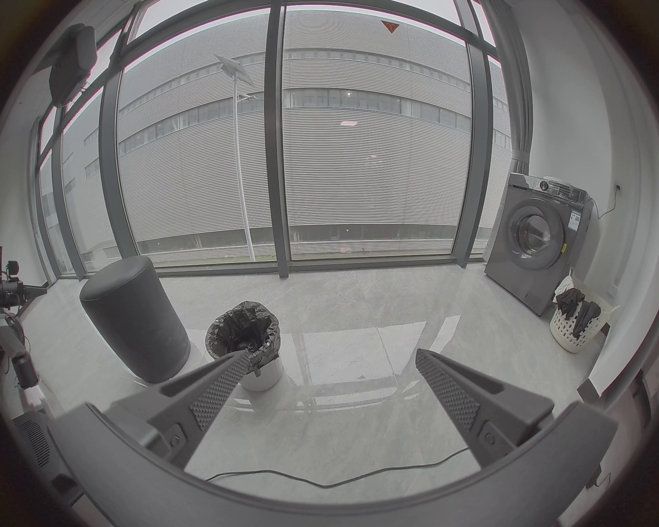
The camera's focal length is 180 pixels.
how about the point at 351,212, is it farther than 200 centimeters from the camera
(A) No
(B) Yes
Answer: A
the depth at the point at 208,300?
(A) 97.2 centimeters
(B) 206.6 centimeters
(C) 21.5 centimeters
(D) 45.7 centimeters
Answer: A
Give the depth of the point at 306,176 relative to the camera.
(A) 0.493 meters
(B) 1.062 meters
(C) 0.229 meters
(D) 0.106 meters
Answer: B
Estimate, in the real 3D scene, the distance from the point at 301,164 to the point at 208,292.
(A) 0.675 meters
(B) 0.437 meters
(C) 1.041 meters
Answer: C
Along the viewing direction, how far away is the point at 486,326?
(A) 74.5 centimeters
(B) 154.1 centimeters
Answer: A
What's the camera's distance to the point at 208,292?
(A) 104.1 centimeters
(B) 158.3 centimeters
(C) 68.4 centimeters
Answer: A
